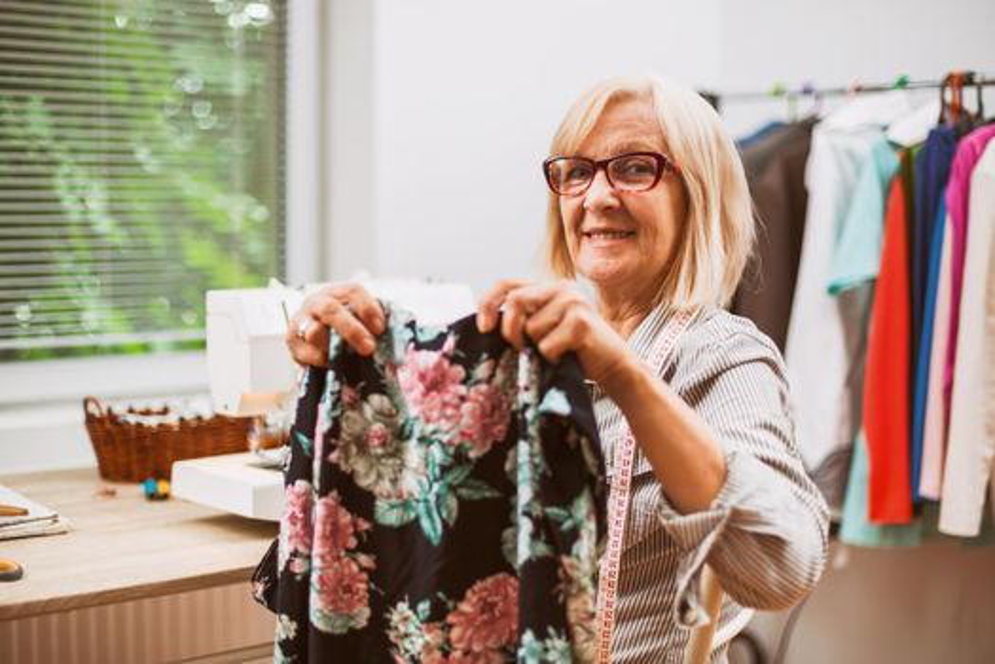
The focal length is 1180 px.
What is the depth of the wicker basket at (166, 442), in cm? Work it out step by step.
Edges: (86, 430), (248, 446)
Real size ≈ 29.9 cm
Size in the image = √((248 − 86)² + (446 − 430)²) = 163 px
Distance from the camera = focal length × real size / size in the image = 1180 × 29.9 / 163 = 216.5 cm
